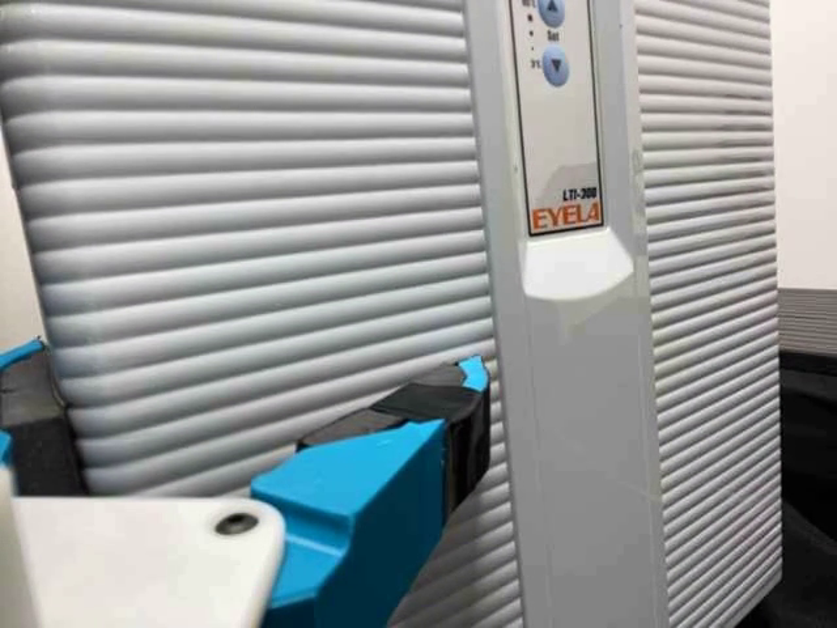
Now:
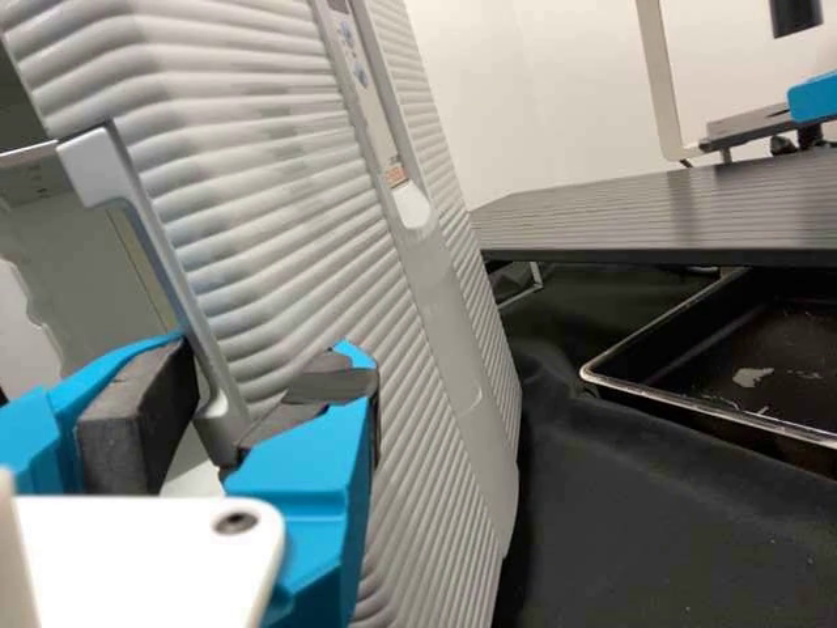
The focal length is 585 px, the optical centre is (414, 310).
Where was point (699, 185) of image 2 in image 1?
out of view
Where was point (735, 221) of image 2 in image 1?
out of view
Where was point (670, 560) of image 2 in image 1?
out of view
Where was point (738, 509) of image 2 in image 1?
out of view
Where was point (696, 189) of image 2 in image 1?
out of view
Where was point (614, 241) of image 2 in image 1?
out of view
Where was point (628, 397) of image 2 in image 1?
out of view
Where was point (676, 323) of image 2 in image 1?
out of view
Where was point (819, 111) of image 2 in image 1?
out of view
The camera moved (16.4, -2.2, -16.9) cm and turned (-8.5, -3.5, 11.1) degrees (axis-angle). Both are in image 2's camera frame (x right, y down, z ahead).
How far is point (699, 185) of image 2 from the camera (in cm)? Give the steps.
Match in image 1: out of view, so can't triangulate
Estimated depth ≈ 55.6 cm
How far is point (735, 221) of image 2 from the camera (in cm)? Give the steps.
Match in image 1: out of view, so can't triangulate
Estimated depth ≈ 40.5 cm
